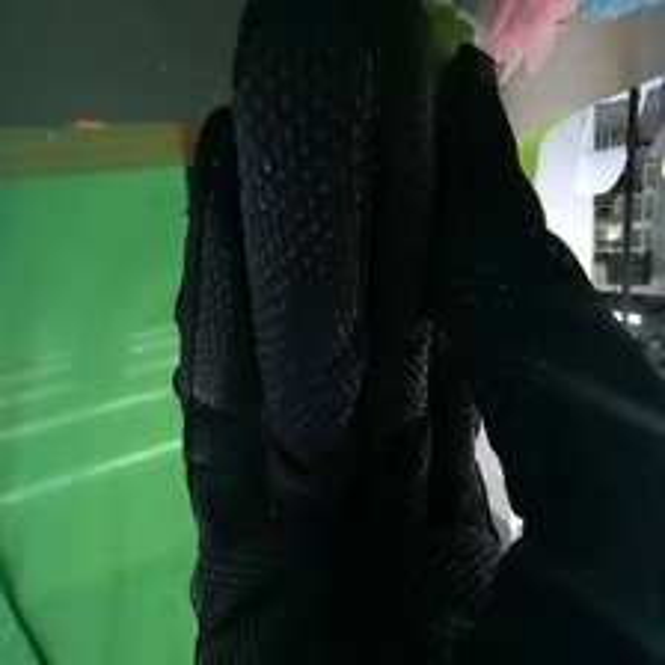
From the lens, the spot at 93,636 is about 1139 mm away.
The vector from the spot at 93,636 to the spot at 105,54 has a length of 1368 mm.
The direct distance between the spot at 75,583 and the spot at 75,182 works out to 739 mm.
